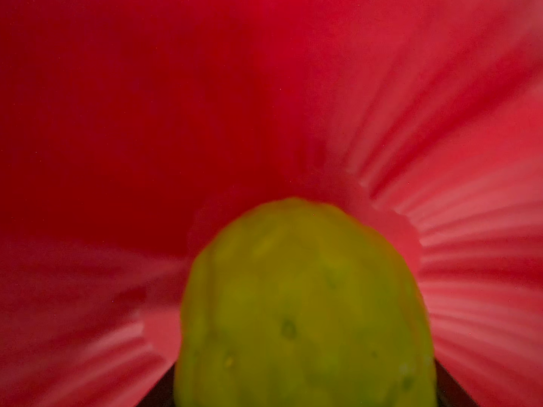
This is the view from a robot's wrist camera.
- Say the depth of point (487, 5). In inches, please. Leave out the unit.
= 2.4
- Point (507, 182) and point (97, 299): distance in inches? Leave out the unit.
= 6.4
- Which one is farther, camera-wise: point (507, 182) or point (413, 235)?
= point (413, 235)
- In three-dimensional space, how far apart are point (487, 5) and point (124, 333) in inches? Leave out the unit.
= 6.2
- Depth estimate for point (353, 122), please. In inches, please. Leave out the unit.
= 3.7
